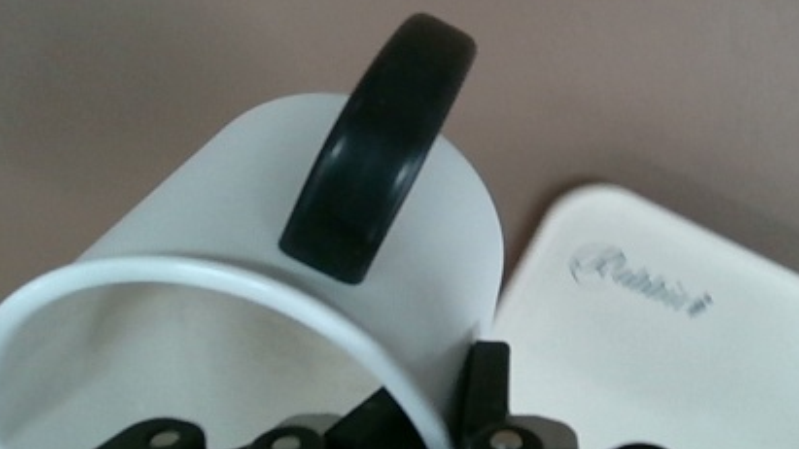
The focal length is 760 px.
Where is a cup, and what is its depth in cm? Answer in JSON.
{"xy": [187, 317], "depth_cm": 18.3}
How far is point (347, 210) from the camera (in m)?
0.112
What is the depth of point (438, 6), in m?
0.397
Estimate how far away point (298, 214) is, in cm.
11.4
